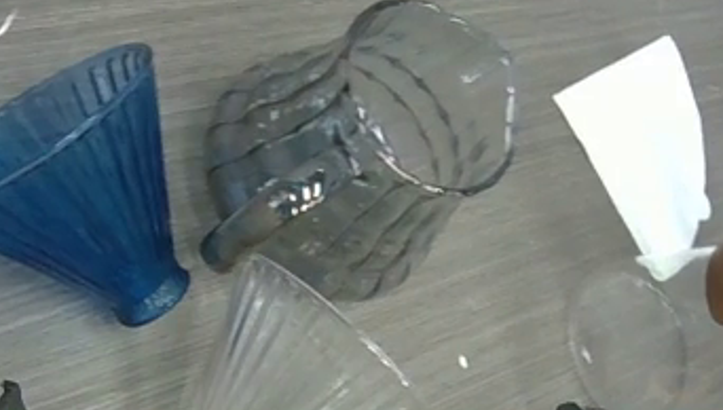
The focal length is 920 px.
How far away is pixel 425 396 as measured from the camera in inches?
15.77

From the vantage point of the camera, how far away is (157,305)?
321 mm

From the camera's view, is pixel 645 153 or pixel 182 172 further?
pixel 645 153

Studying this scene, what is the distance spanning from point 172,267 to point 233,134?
0.061 meters

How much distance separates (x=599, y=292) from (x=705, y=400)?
0.291 feet

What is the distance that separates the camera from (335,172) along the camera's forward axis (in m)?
0.314

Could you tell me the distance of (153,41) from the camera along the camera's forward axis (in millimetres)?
391

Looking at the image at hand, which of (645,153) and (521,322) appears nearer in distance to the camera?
(521,322)

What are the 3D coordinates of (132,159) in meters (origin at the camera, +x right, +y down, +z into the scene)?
(-0.074, -0.014, 0.293)

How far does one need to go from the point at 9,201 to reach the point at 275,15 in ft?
0.636

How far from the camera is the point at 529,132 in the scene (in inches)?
19.56

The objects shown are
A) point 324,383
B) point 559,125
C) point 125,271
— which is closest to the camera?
point 125,271

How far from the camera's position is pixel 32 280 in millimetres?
327

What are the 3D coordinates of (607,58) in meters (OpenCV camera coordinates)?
(0.143, -0.084, 0.554)

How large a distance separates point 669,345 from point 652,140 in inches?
4.89

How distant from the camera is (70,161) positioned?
0.274 metres

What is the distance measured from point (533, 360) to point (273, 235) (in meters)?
0.188

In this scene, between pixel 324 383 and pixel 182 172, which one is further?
pixel 182 172

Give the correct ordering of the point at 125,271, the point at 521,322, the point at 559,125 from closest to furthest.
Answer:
the point at 125,271
the point at 521,322
the point at 559,125

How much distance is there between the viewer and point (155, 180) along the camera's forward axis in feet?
1.012

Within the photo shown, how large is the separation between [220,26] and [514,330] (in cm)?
19.7

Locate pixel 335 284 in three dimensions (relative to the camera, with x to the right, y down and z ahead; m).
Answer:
(-0.011, 0.032, 0.366)

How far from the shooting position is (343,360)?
35.4cm
